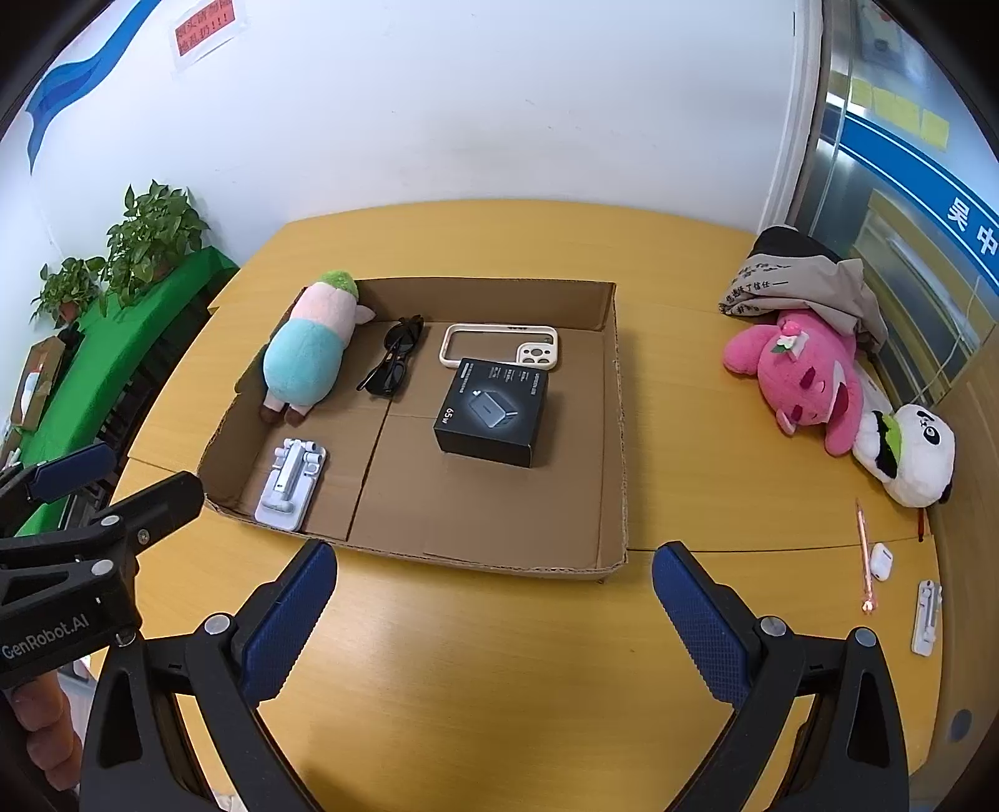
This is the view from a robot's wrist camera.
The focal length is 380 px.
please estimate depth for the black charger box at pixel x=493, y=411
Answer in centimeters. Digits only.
38.7
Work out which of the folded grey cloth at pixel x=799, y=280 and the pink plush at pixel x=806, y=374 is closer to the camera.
pink plush
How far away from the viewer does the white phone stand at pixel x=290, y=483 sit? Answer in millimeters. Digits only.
374
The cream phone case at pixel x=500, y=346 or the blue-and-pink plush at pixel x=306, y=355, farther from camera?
cream phone case
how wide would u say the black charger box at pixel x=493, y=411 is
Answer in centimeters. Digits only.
10.1
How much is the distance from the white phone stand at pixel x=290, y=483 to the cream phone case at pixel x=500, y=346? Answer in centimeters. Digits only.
31.1
